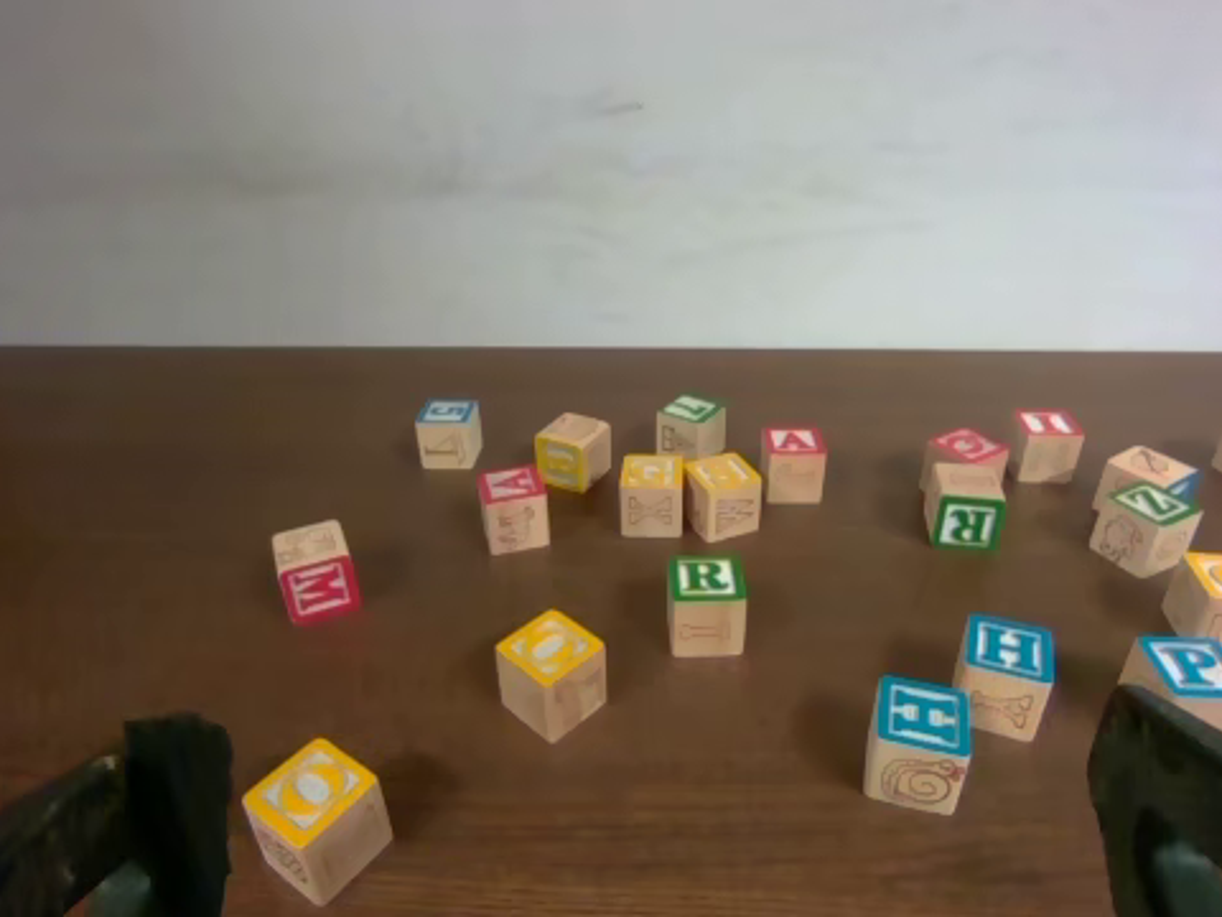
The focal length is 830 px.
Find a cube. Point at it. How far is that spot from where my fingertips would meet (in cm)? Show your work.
Where the fingertips would meet: pixel (626, 752), depth ≈ 9.5 cm
Cube: pixel (319, 824), depth ≈ 24.3 cm
Forward = object depth - fingertip depth = 24.3 - 9.5 = 14.8 cm
Right of the fingertips ≈ -9.2 cm
Down from the fingertips ≈ 7.4 cm
Total distance = sqrt(forward^2 + right^2 + down^2) = sqrt(14.8^2 + (-9.2)^2 + 7.4^2) = 18.9 cm
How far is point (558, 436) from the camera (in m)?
0.445
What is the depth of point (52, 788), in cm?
7.2
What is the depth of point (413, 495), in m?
0.457
